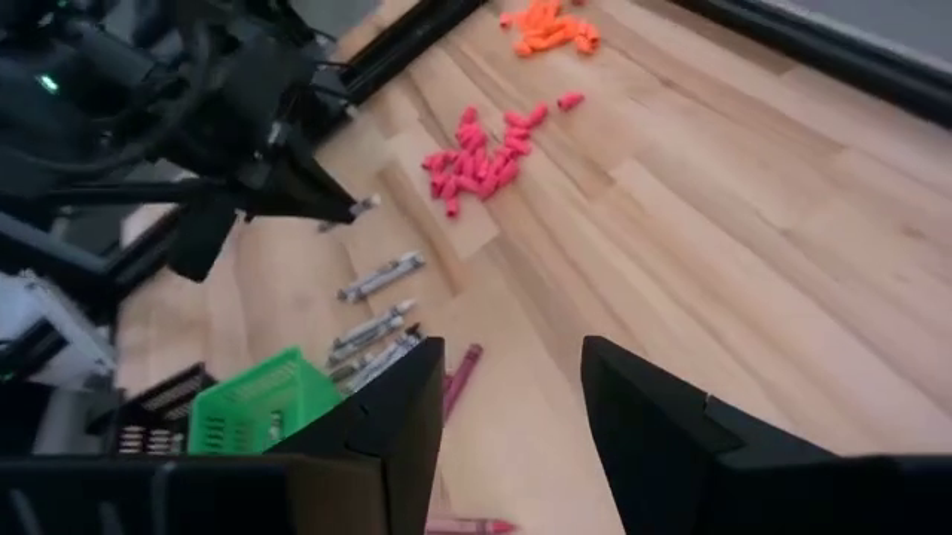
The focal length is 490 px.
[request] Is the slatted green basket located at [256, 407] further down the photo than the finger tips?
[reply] Yes.
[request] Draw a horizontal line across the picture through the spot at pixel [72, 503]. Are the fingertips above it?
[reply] Yes.
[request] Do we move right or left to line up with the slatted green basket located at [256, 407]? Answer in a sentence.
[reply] The slatted green basket is positioned to the gripper's left.
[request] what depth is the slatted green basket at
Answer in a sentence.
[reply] The camera is separated from the slatted green basket by 16.3 in.
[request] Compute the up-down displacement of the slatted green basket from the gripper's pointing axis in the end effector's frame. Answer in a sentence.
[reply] Measured in the wrist cam image, the slatted green basket's vertical distance from the end effector's aim line is 7.9 in down.
